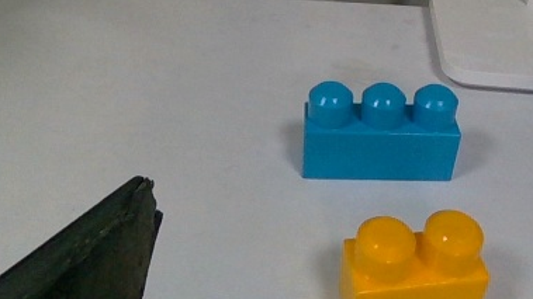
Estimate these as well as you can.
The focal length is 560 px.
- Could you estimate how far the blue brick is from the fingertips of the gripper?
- 9.3 inches
